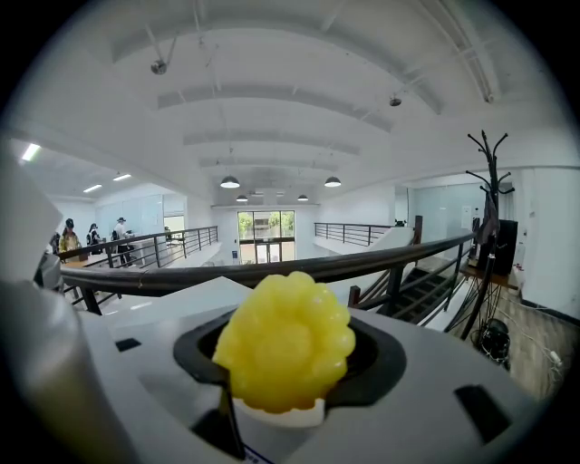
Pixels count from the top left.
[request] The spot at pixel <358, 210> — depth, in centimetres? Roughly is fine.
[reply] 476 cm.
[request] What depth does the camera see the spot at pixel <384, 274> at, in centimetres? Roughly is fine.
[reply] 236 cm.
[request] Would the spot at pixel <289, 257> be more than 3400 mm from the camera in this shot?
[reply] Yes.
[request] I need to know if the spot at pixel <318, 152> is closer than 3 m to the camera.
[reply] No.
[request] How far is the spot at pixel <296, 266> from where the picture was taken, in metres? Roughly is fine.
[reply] 0.39 m.
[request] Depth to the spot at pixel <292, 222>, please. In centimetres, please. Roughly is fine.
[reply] 769 cm.
